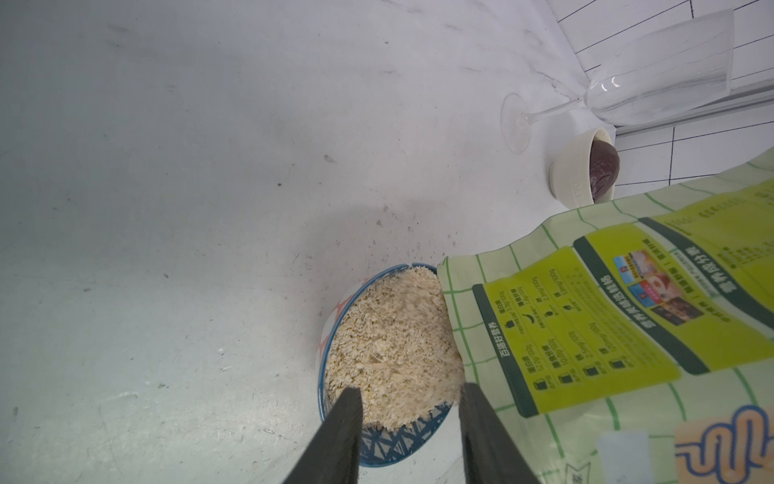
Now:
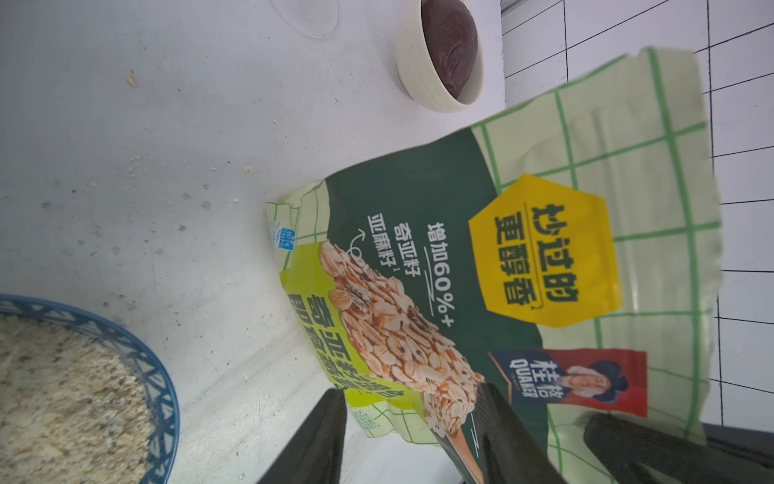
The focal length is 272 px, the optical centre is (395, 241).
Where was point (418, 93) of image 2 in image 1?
[567, 197]
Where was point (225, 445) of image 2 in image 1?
hidden
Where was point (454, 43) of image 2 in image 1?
[605, 173]
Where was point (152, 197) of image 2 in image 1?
[438, 232]
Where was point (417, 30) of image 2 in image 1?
[585, 162]
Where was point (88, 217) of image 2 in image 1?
[418, 237]
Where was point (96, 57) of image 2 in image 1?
[440, 158]
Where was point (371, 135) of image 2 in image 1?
[528, 217]
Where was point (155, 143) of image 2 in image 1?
[446, 203]
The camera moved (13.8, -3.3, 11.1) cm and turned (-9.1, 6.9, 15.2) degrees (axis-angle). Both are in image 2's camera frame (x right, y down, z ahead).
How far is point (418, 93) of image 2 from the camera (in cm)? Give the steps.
Same point in image 1: (567, 197)
Lens distortion: small, but non-square pixels can throw off triangulation
Depth by eye ≈ 27.2 cm
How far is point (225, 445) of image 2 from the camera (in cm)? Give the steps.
Same point in image 1: hidden, so can't triangulate
Depth by eye ≈ 17.5 cm
